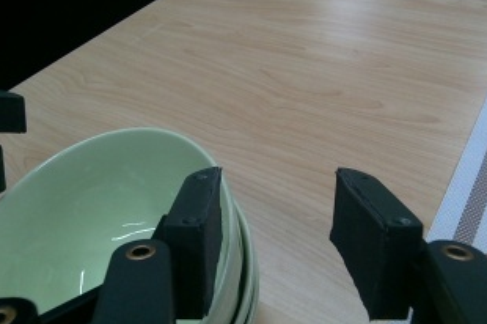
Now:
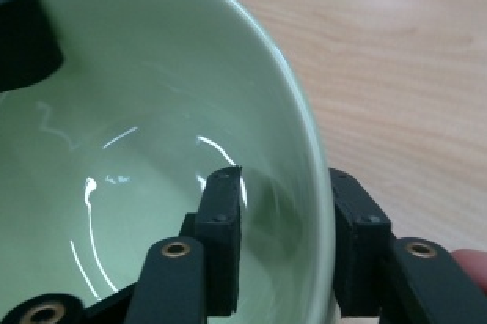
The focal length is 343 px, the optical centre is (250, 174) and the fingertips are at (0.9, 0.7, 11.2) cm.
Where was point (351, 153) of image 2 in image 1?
[283, 192]
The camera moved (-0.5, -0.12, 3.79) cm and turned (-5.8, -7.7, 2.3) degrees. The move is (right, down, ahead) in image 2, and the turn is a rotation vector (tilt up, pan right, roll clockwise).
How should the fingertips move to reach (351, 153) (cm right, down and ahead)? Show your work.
Match in image 1: (283, 192)
Lens distortion: small
With the camera's turn undone = (283, 192) rotated by (5.8, 7.7, -2.3) degrees = (330, 155)
Disparity in x = 330 - 351 = -21 px
Pixels from centre = 330 - 250 = 80 px
Depth = (focal length · move right - pixels from centre · move ahead) / disparity = (343 · (-0.5) - 80 · 3.79) / (-21) = (-171.5 - 303.2) / (-21) = -474.7 / (-21) = 22.6 cm
Right of the camera = (x - centre x) · depth / focal length = (351 - 250) · 22.6 / 343 = 6.7 cm
Down from the camera = (y - centre y) · depth / focal length = (153 - 174) · 22.6 / 343 = -1.4 cm
From the fingertips = (right, down, depth) - fingertips = (6.7, -1.4, 22.6) - (0.9, 0.7, 11.2) = (5.8, -2.1, 11.4) cm
Between the fingers? no
